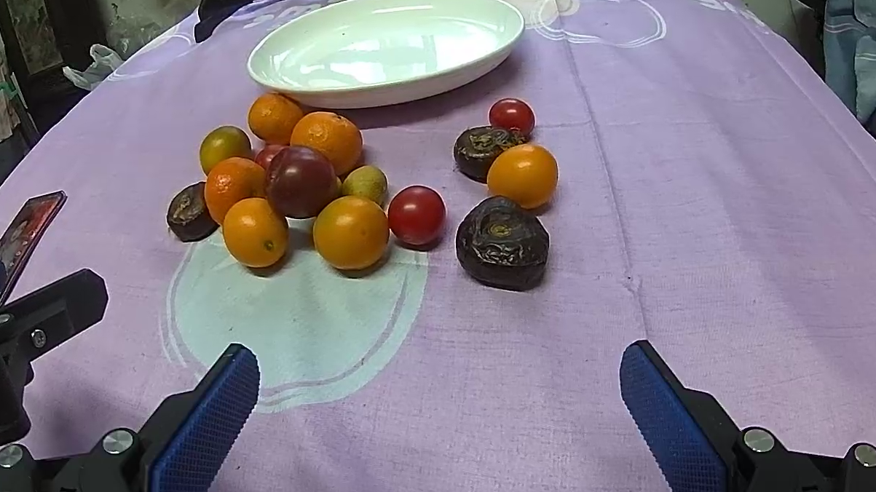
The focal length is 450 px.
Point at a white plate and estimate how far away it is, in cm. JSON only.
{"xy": [412, 44], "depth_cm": 41.4}
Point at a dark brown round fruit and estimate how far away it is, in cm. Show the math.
Position in the image: (303, 182)
Edge pixels: (297, 218), (308, 147)
Size in pixels = √((308 − 297)² + (218 − 147)²) = 72 px
Real size ≈ 3.6 cm
Distance = focal length × real size ÷ size in pixels = 450 × 3.6 ÷ 72 = 22.5 cm
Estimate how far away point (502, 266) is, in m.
0.197
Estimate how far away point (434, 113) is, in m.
0.328
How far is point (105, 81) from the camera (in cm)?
49.1
